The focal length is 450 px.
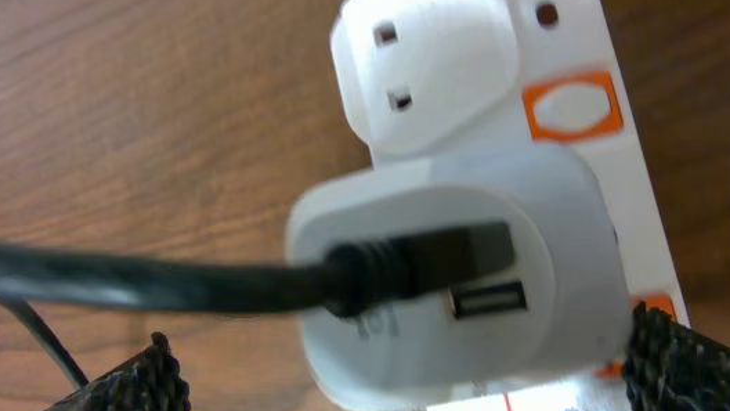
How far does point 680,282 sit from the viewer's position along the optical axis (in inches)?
4.45

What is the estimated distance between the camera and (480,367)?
0.254 feet

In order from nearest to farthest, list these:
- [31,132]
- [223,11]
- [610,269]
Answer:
1. [610,269]
2. [223,11]
3. [31,132]

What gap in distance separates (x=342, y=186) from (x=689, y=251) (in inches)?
3.66

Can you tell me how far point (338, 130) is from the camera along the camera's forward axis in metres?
0.157

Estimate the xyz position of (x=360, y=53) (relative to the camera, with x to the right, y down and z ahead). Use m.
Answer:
(-0.001, -0.041, 0.120)

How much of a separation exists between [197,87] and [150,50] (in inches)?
1.29

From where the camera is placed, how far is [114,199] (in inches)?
8.09

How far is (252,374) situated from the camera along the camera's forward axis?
17.2 centimetres

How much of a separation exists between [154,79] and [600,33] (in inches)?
6.81

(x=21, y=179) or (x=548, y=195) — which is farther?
(x=21, y=179)

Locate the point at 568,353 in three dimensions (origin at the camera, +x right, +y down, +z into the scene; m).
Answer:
(0.035, 0.025, 0.074)

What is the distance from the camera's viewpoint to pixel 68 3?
22.0 cm

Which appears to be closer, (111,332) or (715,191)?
(715,191)

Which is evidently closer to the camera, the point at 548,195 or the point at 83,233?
the point at 548,195

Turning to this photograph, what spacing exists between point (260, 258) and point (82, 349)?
0.368 feet

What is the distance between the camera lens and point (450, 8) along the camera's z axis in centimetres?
10.9

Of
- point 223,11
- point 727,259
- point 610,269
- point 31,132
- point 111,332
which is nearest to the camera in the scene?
point 610,269

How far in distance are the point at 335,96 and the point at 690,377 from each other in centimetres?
12.7

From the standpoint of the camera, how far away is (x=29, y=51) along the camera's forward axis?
0.764 feet

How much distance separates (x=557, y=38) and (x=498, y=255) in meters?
0.067

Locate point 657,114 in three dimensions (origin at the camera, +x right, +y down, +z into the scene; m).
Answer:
(0.079, -0.025, 0.116)

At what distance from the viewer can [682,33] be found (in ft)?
0.373
